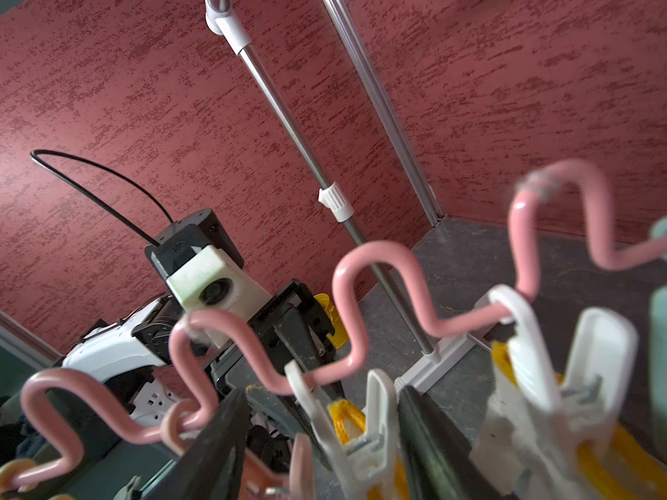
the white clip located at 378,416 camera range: 3.7 in
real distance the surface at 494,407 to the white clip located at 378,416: 2.7 in
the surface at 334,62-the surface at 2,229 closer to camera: the surface at 2,229
